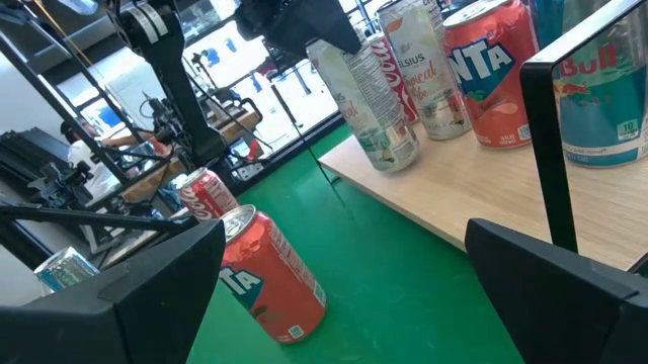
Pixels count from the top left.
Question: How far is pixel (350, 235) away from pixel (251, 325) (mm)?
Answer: 149

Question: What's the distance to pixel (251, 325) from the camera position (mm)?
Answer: 353

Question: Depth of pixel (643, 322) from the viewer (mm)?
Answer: 57

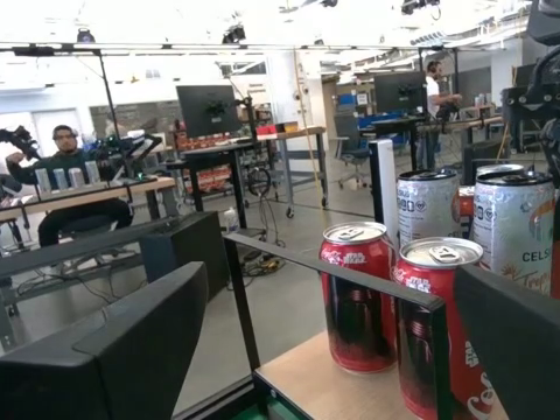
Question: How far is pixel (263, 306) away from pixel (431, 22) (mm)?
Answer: 3862

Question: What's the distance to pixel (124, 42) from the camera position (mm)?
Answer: 3881

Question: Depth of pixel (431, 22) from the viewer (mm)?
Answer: 4288

